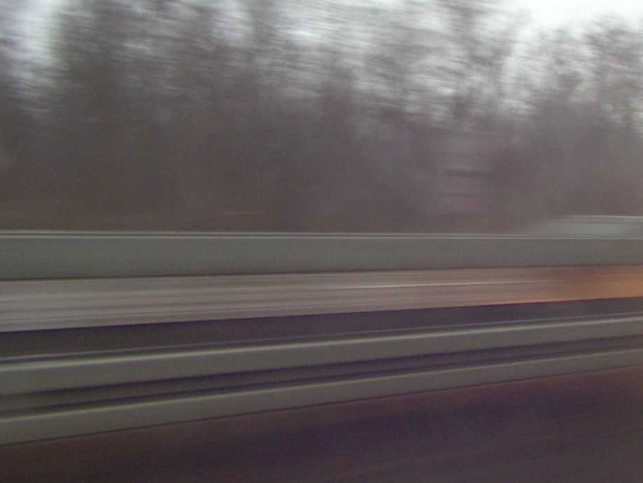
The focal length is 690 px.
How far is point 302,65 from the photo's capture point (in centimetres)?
3066

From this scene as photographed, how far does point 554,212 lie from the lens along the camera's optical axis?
35.5 meters

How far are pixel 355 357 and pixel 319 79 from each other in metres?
26.8

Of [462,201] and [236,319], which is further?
[462,201]

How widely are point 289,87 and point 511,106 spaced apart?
21607 mm

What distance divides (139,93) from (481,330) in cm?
216

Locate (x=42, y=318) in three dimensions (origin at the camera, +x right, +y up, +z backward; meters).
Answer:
(-1.26, -0.34, -3.48)

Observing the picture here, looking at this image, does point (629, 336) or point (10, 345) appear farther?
point (629, 336)

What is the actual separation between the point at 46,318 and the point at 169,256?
2.00ft

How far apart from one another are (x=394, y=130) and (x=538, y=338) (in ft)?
112

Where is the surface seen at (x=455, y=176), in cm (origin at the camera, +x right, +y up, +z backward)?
(416, 194, -2091)

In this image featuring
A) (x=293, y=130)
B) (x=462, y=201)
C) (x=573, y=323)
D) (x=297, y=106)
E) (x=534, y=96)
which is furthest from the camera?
(x=534, y=96)

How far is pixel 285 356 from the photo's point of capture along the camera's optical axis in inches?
138

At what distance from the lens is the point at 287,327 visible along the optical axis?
3851 mm

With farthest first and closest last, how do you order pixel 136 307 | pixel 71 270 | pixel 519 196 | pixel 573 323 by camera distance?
pixel 519 196 → pixel 573 323 → pixel 136 307 → pixel 71 270

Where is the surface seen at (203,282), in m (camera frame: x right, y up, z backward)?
(-0.55, -0.19, -3.46)

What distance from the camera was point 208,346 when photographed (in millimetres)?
3550

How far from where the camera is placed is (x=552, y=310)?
15.2 feet

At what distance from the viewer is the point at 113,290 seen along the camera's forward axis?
3338 millimetres

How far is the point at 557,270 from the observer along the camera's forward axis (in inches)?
177

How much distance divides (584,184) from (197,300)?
36.9 metres

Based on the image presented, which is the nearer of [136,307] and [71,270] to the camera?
[71,270]

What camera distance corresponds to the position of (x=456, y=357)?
384 centimetres
